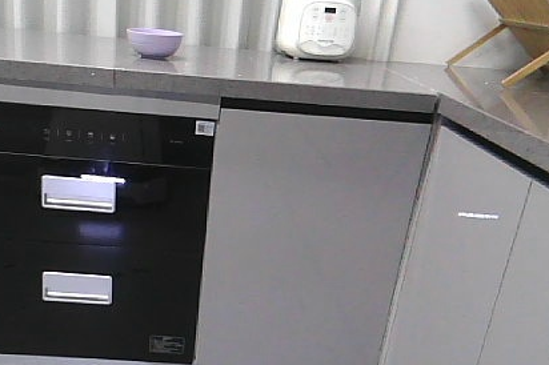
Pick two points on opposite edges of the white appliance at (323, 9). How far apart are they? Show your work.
Actual span: about 20.8 cm
Endpoints: (281, 8), (358, 11)
Apparent span = sqrt((358 - 281)^2 + (11 - 8)^2) = 77 px
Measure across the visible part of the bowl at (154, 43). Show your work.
Actual span: about 11.4 cm
Endpoints: (131, 43), (180, 43)
Apparent span = 180 - 131 = 49 px
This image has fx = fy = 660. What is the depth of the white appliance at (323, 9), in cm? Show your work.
Distance from the camera = focal length * actual span / apparent span = 660 * 20.8 / 77 = 178.3 cm
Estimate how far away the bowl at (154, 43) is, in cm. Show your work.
Distance from the camera = focal length * actual span / apparent span = 660 * 11.4 / 49 = 153.6 cm
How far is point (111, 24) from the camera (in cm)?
194.3
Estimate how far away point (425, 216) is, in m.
1.452
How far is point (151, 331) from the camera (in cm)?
165.3
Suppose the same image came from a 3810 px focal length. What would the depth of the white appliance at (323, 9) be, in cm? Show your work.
Distance from the camera = focal length * actual span / apparent span = 3810 * 20.8 / 77 = 1029.2 cm
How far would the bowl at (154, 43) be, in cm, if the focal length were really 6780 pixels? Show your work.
Distance from the camera = focal length * actual span / apparent span = 6780 * 11.4 / 49 = 1577.4 cm
